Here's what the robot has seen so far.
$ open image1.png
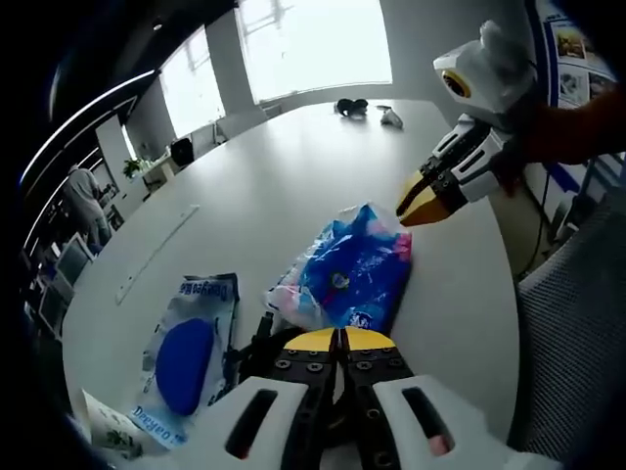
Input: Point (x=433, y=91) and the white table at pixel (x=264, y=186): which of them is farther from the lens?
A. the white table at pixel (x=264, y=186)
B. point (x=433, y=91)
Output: B
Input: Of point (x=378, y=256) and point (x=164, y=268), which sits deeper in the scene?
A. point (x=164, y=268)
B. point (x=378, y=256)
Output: A
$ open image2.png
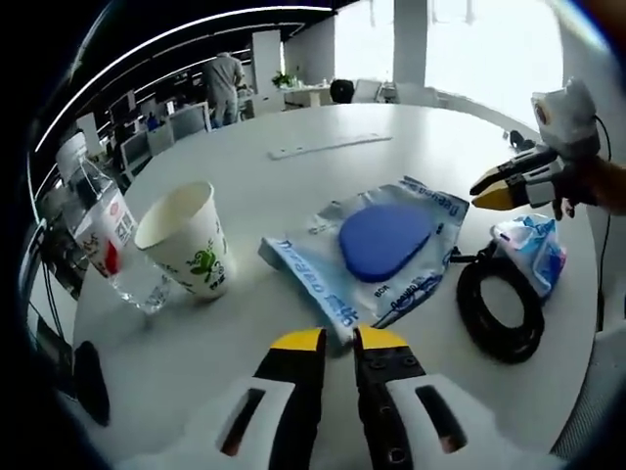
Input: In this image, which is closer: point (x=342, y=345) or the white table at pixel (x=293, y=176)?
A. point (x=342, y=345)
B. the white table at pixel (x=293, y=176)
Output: A
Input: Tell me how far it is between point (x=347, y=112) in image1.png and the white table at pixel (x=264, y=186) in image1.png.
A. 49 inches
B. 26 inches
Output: B
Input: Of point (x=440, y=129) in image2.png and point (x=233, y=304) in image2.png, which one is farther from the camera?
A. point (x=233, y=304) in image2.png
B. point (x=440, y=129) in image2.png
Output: B
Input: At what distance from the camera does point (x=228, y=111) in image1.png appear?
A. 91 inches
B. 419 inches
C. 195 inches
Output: A
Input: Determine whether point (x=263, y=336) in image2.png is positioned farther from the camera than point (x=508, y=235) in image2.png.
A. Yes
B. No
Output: B
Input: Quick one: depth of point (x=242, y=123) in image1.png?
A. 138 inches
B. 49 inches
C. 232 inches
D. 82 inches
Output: B
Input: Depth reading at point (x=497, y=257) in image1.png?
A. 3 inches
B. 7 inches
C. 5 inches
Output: B
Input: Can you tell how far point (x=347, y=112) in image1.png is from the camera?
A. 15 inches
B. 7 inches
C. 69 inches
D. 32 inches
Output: D
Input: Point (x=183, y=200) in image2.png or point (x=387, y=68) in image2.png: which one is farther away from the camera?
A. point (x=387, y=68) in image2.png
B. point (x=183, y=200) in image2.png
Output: A
